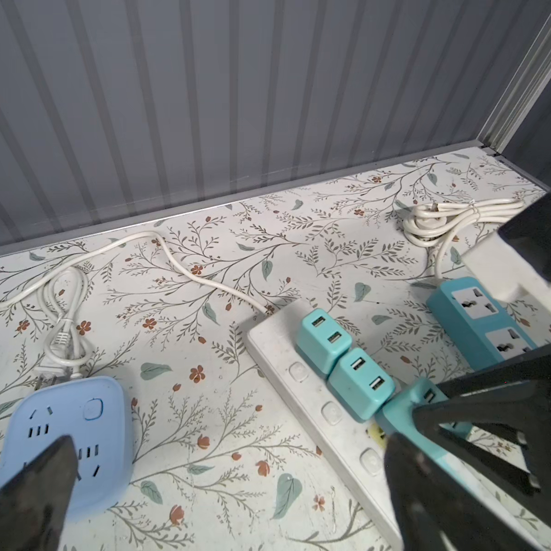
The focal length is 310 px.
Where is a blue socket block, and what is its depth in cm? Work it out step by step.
Pixel: (359, 381)
Edge pixels: (340, 402), (378, 364)
Apparent span = √((378 − 340)² + (402 − 364)²) = 54 px
Actual span ≈ 4.4 cm
Distance from the camera = focal length × actual span / apparent span = 310 × 4.4 / 54 = 25.3 cm
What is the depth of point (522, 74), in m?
0.544
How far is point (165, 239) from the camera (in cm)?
43.9
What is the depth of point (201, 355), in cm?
33.1
